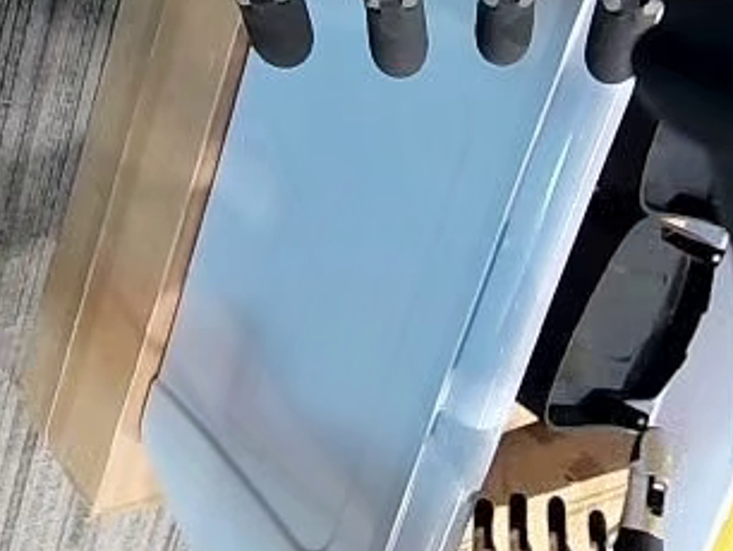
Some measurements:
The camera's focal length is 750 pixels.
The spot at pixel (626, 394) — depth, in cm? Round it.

58 cm.

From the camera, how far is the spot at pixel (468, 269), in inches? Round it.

13 in.

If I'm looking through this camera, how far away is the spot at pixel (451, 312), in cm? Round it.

33 cm.

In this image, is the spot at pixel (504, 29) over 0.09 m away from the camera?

Yep.

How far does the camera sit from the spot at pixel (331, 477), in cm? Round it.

39 cm.

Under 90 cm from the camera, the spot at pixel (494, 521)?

Yep.

